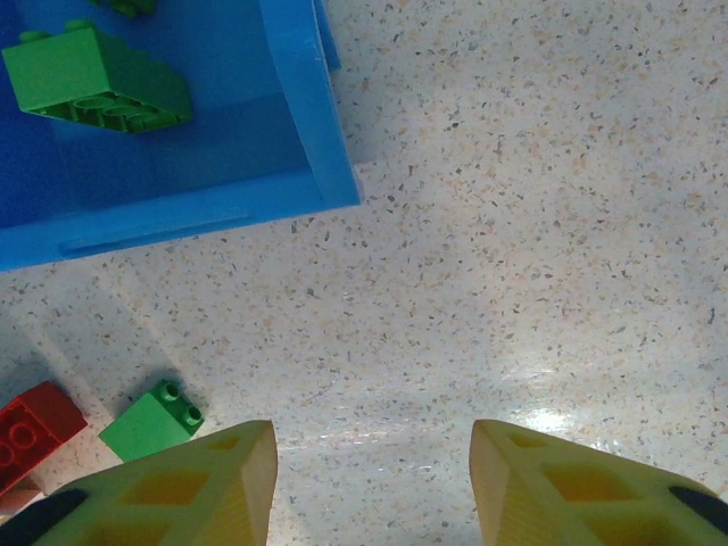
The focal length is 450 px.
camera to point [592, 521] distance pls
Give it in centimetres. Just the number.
5.7

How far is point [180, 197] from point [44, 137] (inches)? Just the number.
3.9

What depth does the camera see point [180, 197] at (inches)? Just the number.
6.2

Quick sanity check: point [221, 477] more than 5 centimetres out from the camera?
yes

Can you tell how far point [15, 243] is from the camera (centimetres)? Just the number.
16.2

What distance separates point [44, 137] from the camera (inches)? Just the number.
7.9

